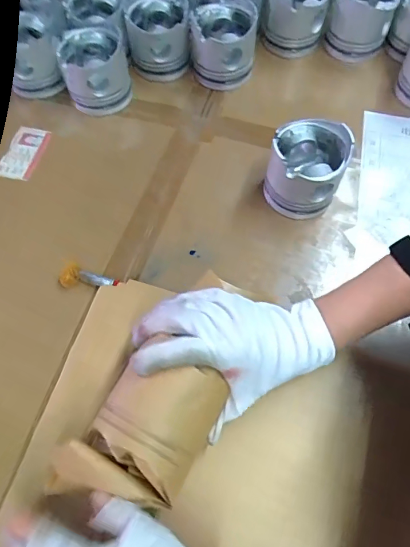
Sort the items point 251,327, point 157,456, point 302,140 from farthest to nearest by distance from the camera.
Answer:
point 302,140
point 251,327
point 157,456

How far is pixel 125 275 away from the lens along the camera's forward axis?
1.710 feet

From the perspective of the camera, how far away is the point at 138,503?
0.336m

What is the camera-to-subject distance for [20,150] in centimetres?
61.8

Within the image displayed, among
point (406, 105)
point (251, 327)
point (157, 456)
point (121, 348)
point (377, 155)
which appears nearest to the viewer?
point (157, 456)

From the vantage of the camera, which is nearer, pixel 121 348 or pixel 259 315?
pixel 259 315

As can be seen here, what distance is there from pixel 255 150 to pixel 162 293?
27.1cm

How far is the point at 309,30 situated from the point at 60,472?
714 millimetres

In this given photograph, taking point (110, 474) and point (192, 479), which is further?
point (192, 479)

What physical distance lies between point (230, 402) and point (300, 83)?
0.582 metres

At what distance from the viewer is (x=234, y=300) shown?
39.2cm

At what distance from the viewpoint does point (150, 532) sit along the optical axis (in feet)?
1.008

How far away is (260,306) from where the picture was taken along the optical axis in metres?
0.397

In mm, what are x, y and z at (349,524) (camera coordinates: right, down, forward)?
(133, 231, 393)

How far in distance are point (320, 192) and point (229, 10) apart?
352 mm

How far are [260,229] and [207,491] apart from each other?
311 millimetres

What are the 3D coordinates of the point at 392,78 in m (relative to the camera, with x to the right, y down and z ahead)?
(0.310, -0.322, 0.703)

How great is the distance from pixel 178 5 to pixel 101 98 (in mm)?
193

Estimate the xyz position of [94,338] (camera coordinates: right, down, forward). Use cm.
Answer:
(-11.6, 6.9, 44.8)

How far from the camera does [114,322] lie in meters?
0.463

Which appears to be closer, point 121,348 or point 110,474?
point 110,474

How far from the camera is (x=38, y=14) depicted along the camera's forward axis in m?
0.650

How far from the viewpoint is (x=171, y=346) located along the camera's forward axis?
0.347 meters
